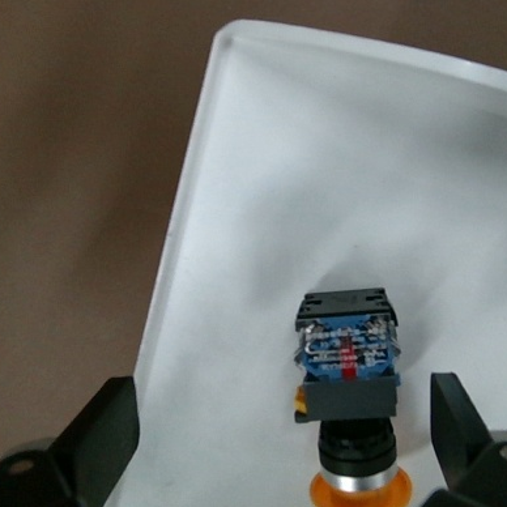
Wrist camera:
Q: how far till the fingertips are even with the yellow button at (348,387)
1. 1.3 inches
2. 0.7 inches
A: 1. 1.3 inches
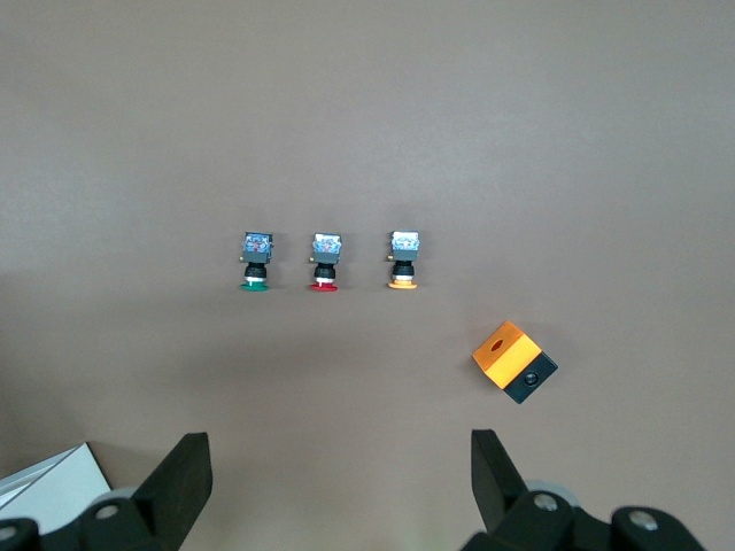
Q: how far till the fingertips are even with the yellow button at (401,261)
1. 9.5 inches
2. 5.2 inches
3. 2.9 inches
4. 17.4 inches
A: 4. 17.4 inches
